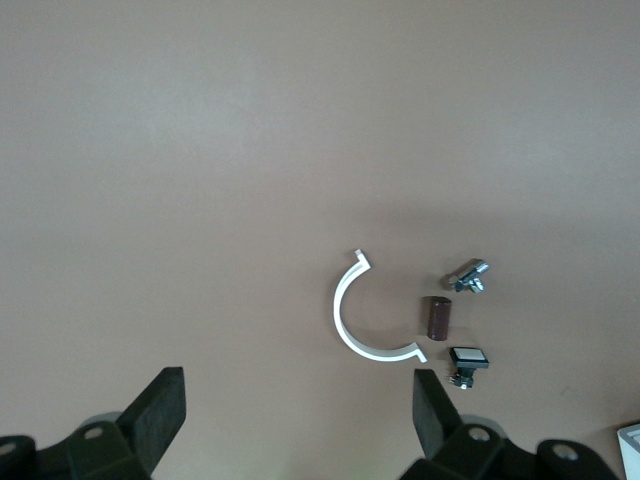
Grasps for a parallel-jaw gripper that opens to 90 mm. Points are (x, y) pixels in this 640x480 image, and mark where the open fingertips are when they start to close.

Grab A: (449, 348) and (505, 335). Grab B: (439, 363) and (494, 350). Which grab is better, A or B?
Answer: B

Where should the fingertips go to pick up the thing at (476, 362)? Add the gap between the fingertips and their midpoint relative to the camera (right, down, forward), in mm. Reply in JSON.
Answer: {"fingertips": [[440, 363], [493, 356]], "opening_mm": 82, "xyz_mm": [225, 181, 603]}

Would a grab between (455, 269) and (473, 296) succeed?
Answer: Yes

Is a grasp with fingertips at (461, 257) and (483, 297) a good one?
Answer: Yes

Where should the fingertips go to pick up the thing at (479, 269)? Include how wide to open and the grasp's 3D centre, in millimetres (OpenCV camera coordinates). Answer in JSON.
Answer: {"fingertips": [[460, 263], [481, 294]], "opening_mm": 59, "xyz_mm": [221, 52, 579]}

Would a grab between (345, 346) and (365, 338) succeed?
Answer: Yes

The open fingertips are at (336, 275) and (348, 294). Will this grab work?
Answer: Yes

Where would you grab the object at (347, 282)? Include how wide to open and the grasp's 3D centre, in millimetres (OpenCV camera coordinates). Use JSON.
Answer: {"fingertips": [[335, 336], [353, 326]], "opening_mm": 32, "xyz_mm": [33, 134, 596]}

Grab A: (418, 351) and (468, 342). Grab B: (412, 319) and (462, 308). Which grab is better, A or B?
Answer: B

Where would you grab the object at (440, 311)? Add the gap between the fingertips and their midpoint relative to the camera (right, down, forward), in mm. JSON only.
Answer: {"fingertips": [[421, 315], [452, 317]], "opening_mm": 47, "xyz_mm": [174, 111, 590]}

